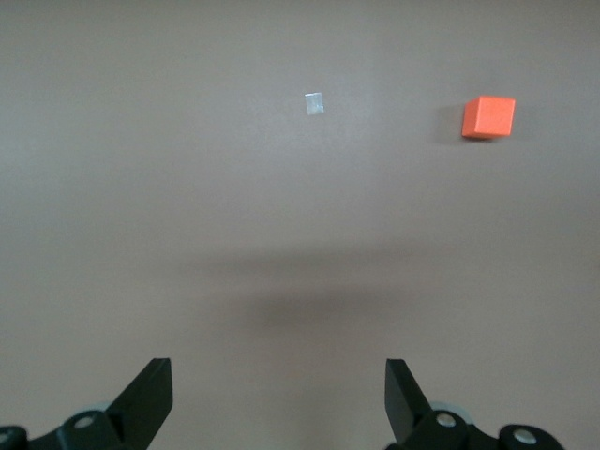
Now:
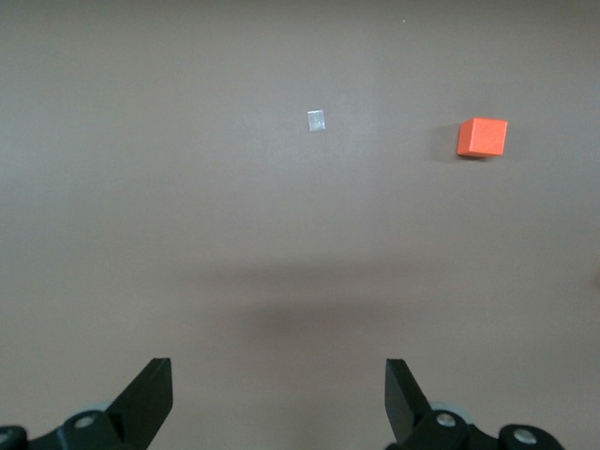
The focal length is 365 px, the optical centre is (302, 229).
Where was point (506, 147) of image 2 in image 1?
[514, 127]
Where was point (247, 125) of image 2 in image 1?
[242, 110]
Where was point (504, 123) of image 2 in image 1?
[512, 101]
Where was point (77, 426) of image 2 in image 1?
on the gripper
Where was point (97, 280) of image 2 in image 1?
[92, 275]
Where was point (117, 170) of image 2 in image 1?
[109, 160]
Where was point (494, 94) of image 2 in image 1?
[500, 71]
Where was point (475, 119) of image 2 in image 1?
[481, 98]
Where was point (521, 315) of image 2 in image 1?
[529, 301]
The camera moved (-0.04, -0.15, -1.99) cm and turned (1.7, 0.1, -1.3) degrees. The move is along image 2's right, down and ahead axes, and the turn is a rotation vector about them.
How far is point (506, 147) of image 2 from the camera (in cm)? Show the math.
Same point in image 1: (514, 127)
Lens distortion: small
Without the rotation = (514, 127) rotated by (-1.7, -0.1, 1.3) degrees = (514, 143)
Shift in x = 514 - 506 = 8 px, too small to triangulate
Depth by eye ≈ 56.2 cm
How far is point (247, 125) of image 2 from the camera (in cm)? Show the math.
Same point in image 1: (242, 110)
Lens distortion: small
Without the rotation = (242, 110) rotated by (-1.7, -0.1, 1.3) degrees = (244, 121)
Shift in y = 121 - 125 = -4 px, too small to triangulate
Depth by eye ≈ 56.8 cm
